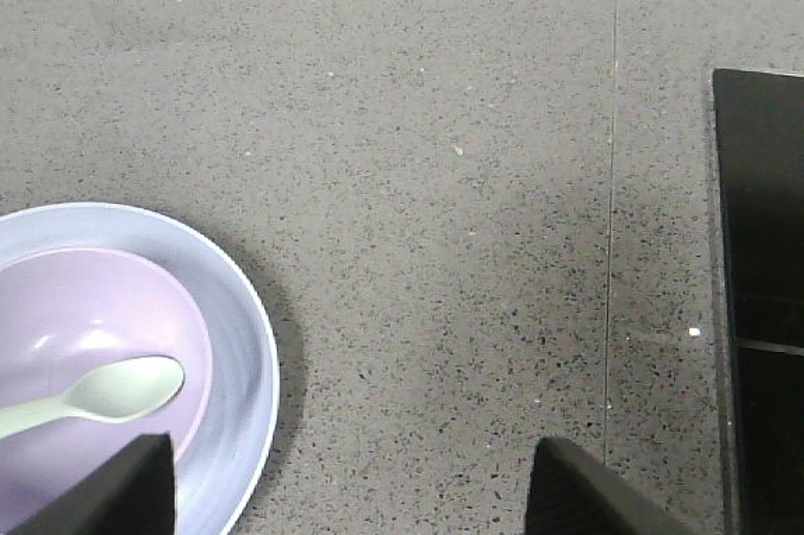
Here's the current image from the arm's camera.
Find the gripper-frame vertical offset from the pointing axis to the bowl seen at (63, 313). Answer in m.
0.054 m down
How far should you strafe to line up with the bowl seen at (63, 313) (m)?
0.144 m left
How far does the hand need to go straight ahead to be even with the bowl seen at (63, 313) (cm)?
22.4 cm
